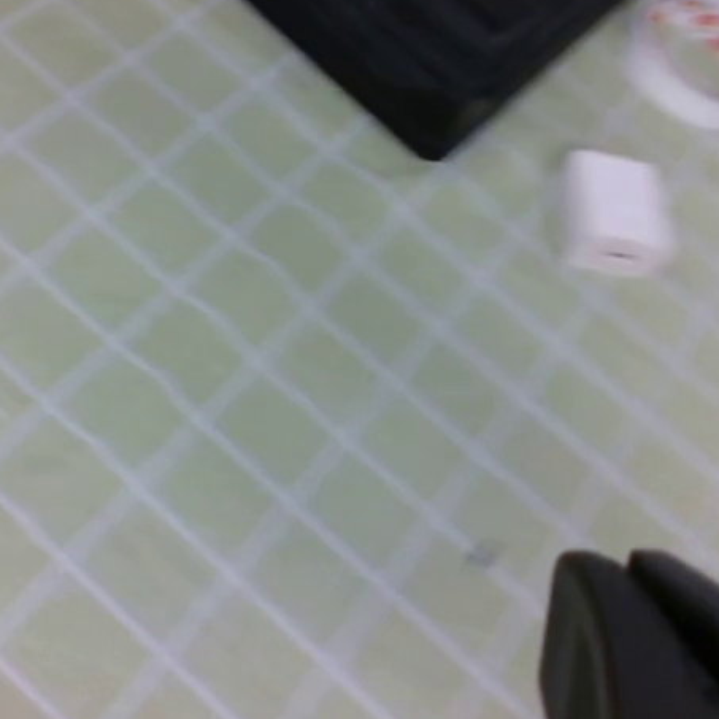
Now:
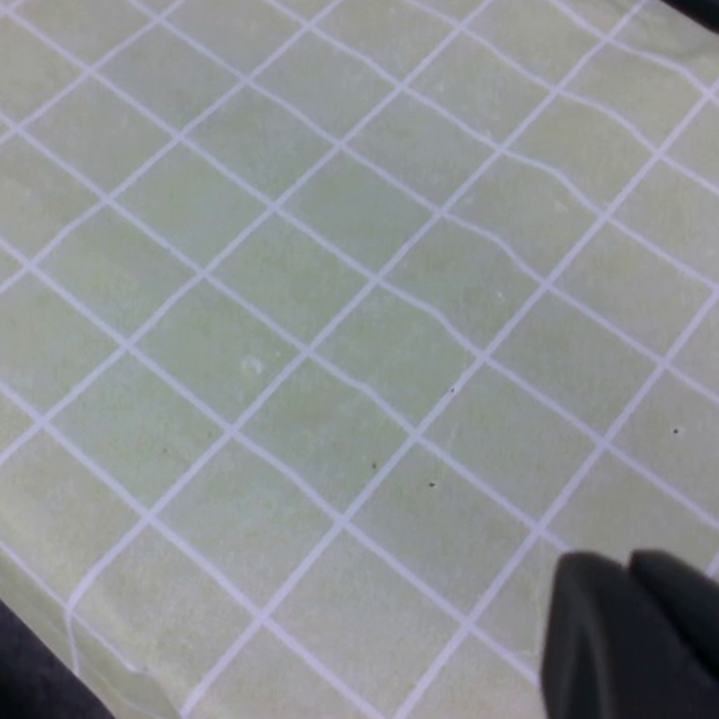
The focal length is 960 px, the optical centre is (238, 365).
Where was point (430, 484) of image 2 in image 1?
[141, 528]
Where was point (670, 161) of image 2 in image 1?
[364, 264]
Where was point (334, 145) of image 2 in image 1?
[86, 213]
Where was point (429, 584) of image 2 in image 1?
[130, 615]
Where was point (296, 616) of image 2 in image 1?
[11, 642]
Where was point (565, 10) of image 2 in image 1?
[296, 119]
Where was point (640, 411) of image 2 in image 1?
[315, 474]
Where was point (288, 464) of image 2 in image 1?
[18, 505]
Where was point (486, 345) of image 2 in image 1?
[200, 408]
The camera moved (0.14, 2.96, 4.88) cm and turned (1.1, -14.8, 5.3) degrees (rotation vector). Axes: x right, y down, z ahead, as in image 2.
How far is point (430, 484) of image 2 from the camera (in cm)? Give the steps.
Match in image 1: (141, 528)
Lens distortion: small
With the camera's turn undone = (141, 528) rotated by (-1.1, 14.8, -5.3) degrees = (407, 546)
Shift in y = 546 − 484 = 62 px
Pixels from centre = 546 − 365 = 181 px
Depth = (focal length × move down − pixels from centre × move ahead) ÷ shift = (960 × 2.96 − 181 × 4.88) ÷ 62 = (2841.6 − 883.28) ÷ 62 = 1958.32 ÷ 62 = 31.6 cm
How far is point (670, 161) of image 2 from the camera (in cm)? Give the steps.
Match in image 1: (364, 264)
Lens distortion: small
With the camera's turn undone = (364, 264) rotated by (-1.1, 14.8, -5.3) degrees = (620, 252)
Shift in y = 252 − 161 = 91 px
Pixels from centre = 252 − 365 = -113 px
Depth = (focal length × move down − pixels from centre × move ahead) ÷ shift = (960 × 2.96 − (-113) × 4.88) ÷ 91 = (2841.6 − (-551.44)) ÷ 91 = 3393.04 ÷ 91 = 37.3 cm
